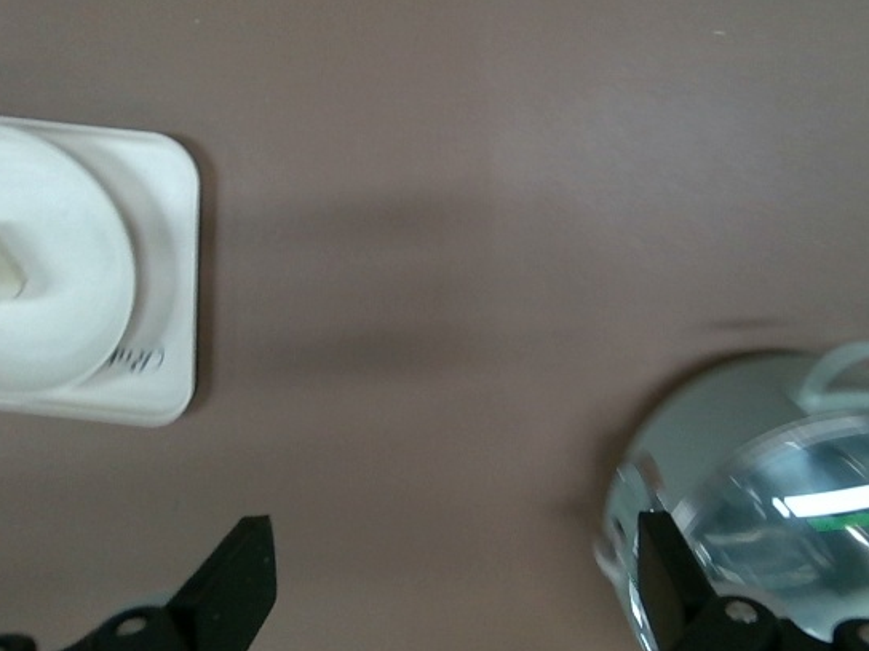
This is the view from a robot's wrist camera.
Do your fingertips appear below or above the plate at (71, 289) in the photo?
Below.
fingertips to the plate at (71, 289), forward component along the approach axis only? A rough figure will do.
0.31m.
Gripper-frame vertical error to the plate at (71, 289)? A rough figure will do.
Up 0.03m.
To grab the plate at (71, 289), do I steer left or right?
Left.
